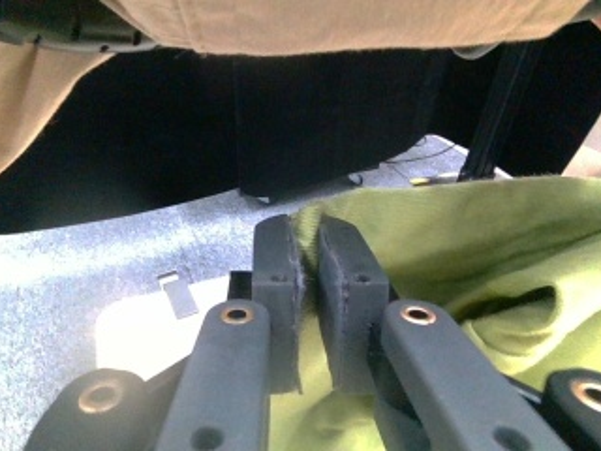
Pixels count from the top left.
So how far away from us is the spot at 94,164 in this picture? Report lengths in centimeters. Approximately 112.9 centimeters.
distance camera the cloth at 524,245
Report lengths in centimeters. Roughly 11.3 centimeters from the viewpoint.
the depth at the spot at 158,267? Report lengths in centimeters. Its depth is about 128.6 centimeters.
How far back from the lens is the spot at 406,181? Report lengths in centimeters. Approximately 173.7 centimeters.
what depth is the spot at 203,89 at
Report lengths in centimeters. 111.7 centimeters.
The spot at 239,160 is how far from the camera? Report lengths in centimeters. It's about 131.8 centimeters away.
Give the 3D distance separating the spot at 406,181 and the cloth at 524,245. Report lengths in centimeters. roughly 167.7 centimeters
